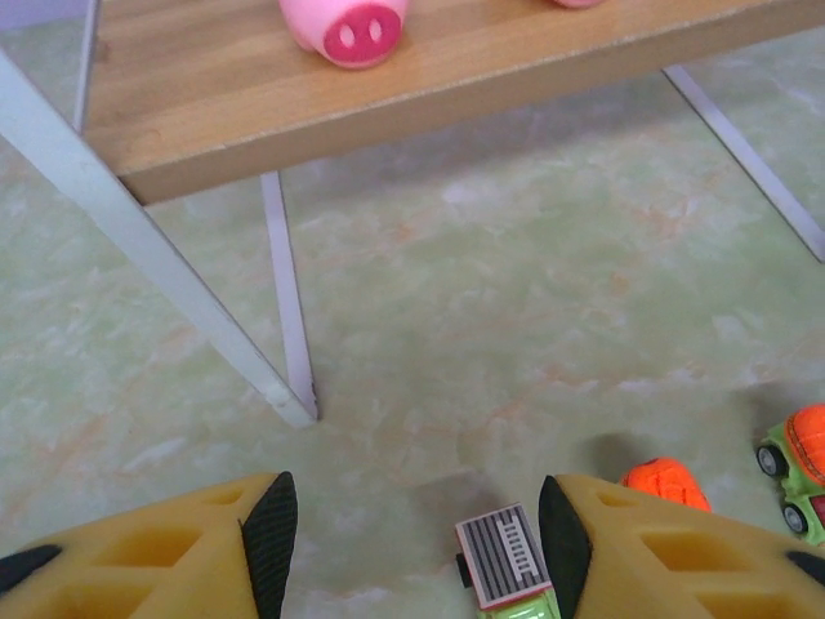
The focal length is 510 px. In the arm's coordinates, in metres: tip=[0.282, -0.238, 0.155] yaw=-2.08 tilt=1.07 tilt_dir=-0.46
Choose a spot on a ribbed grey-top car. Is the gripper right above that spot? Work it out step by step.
Ribbed grey-top car: at (505, 566)
Spot straight below the gripper: (443, 555)
Gap right in the picture ≈ 0.022 m
Gap up in the picture ≈ -0.007 m
Picture right, in the arm's axes = (cos(yaw), sin(yaw)) = (cos(-2.08), sin(-2.08)) = (-0.487, -0.873)
Picture up, in the arm's axes = (-sin(yaw), cos(yaw)) = (0.873, -0.487)
Move = gap right · picture right + gap up · picture up = 0.022 · (-0.487, -0.873) + (-0.007) · (0.873, -0.487) = (-0.017, -0.016) m
New position = tip + move = (0.282, -0.238) + (-0.017, -0.016) = (0.265, -0.254) m
Distance to move = √((-0.017)² + (-0.016)²) = 0.023 m
Lined up (within 0.02 m)? 0.023 ≥ 0.02, so no
